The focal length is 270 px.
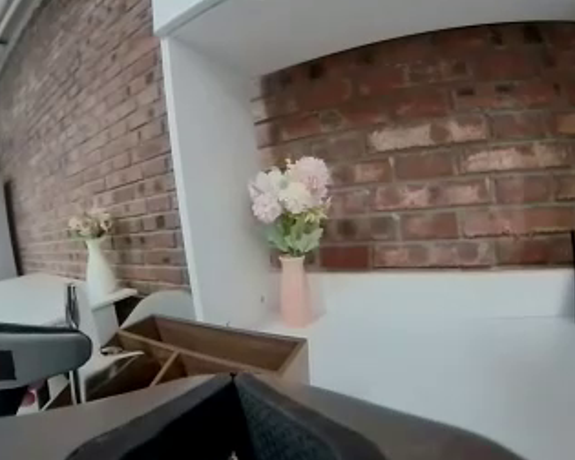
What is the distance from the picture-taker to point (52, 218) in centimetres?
116.6

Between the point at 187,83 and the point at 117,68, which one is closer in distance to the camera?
the point at 187,83

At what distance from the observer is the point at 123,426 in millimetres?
59

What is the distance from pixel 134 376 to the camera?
211 mm

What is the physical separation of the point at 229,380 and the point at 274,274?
1.645 feet

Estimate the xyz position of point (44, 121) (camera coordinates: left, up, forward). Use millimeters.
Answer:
(1287, 617, 1088)

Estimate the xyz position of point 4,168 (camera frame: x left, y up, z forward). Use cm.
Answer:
(223.9, 52.9, 149.0)

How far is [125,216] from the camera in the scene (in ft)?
2.91

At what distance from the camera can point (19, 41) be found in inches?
48.08

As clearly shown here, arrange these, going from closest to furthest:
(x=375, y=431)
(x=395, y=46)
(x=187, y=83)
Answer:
(x=375, y=431)
(x=187, y=83)
(x=395, y=46)

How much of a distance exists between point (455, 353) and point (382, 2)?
0.52 m

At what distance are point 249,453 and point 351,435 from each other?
1.98 inches

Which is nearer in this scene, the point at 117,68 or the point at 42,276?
the point at 117,68

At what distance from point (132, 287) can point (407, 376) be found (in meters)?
0.95

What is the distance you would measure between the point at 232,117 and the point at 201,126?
0.346 ft

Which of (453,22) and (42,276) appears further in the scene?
(42,276)

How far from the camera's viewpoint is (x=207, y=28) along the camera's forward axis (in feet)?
1.14

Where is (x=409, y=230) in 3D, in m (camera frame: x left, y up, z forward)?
(-0.247, -0.001, 0.549)

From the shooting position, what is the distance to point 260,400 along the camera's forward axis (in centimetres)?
8.8

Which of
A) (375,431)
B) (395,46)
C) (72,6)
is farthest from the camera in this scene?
(72,6)

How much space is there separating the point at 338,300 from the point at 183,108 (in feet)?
1.48

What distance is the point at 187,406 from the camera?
0.08m

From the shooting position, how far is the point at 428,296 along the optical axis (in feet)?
1.61
